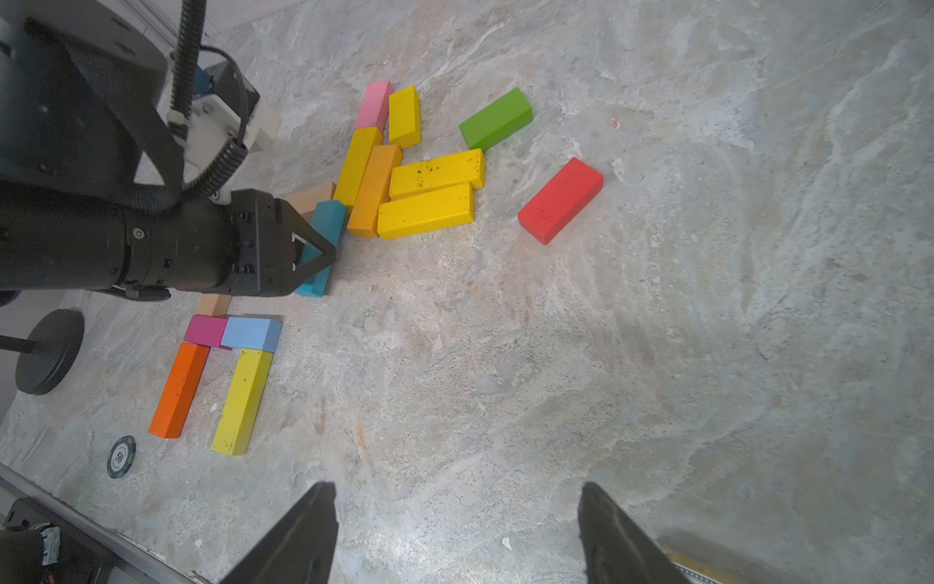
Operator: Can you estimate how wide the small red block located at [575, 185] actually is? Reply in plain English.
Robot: Looks like 1.3 inches.
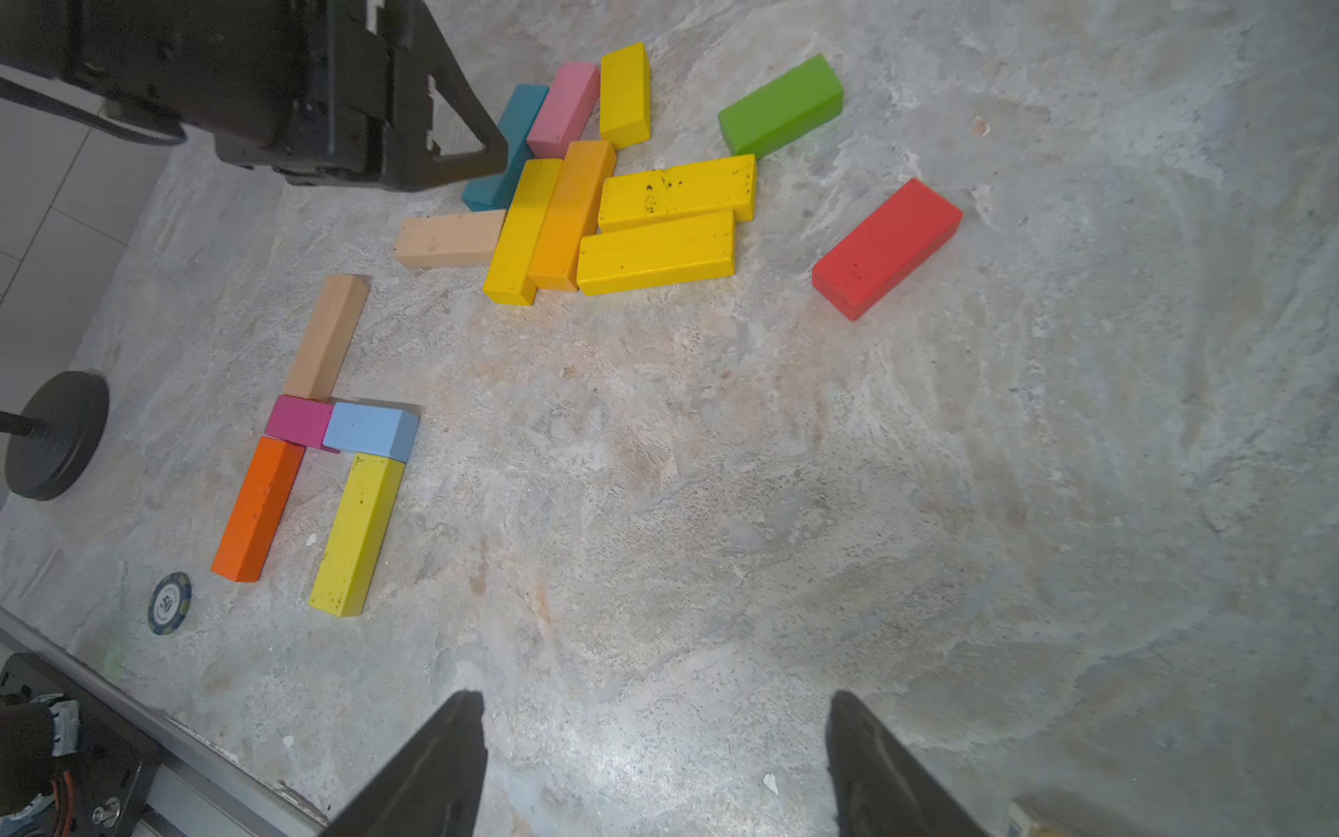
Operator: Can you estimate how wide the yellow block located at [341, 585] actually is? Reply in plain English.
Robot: Looks like 1.3 inches.
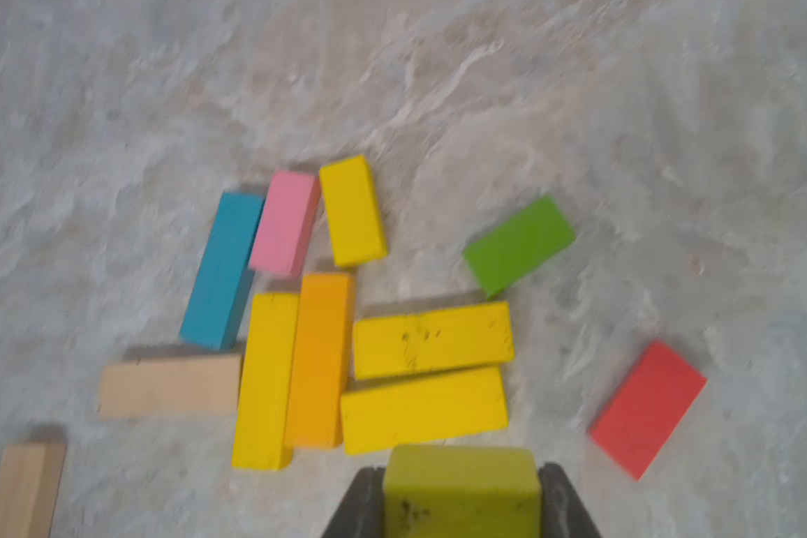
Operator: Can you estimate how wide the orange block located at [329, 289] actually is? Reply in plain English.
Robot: Looks like 1.3 inches.
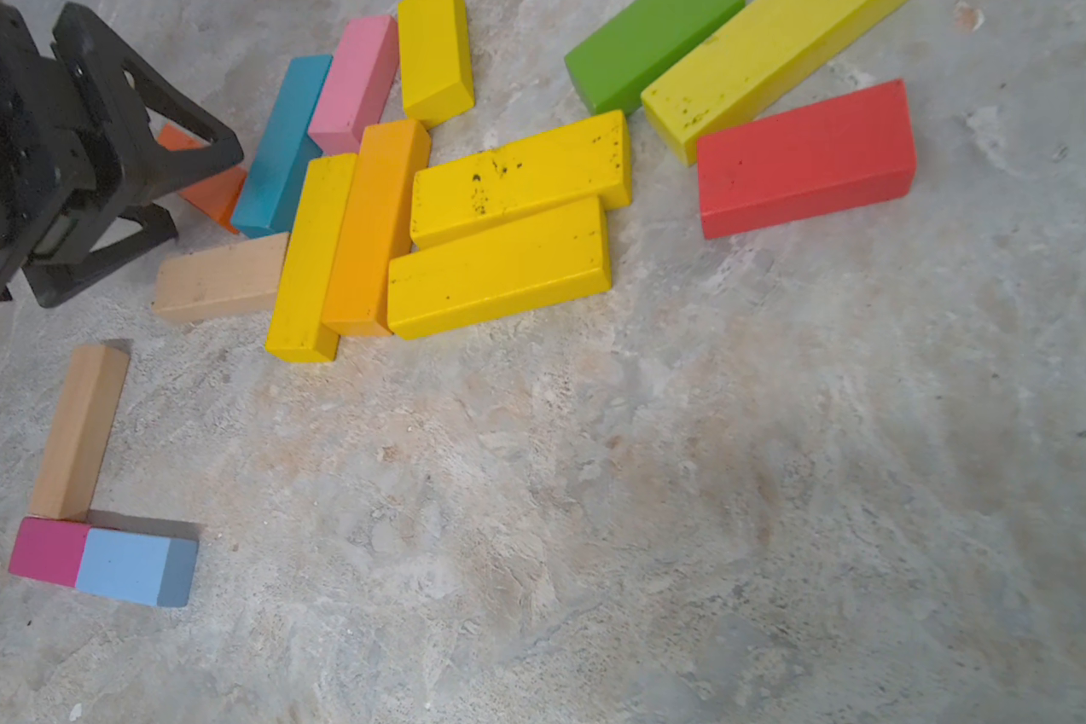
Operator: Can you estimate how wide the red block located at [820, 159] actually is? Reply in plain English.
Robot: Looks like 1.3 inches.
